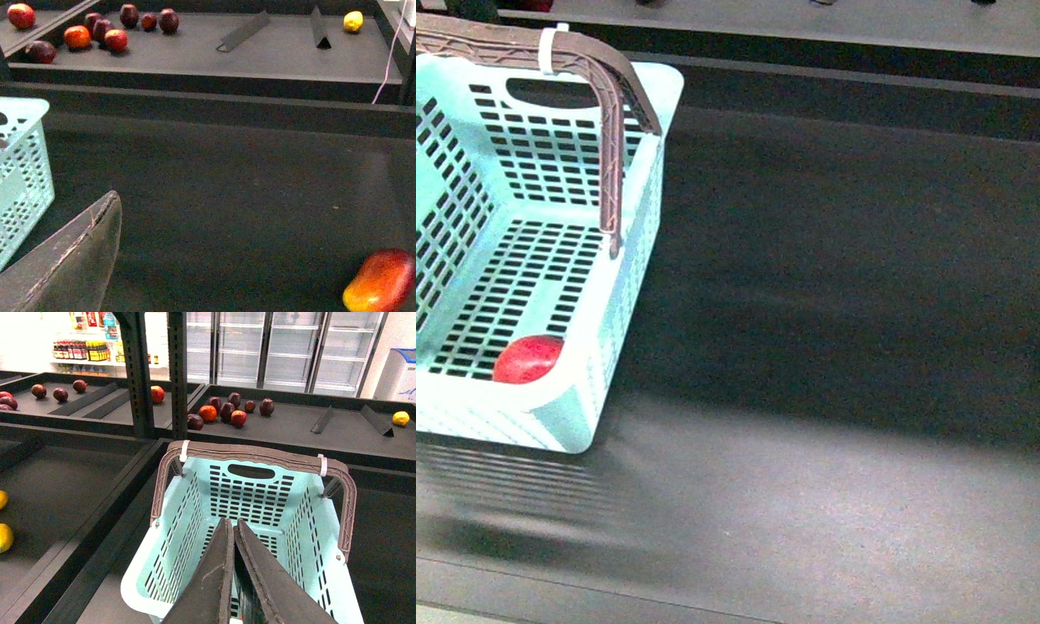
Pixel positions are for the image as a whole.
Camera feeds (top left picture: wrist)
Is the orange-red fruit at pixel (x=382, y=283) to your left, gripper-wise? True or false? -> False
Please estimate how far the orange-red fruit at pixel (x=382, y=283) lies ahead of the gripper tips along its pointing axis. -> 0.213m
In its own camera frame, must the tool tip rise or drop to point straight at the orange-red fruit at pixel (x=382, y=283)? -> Down
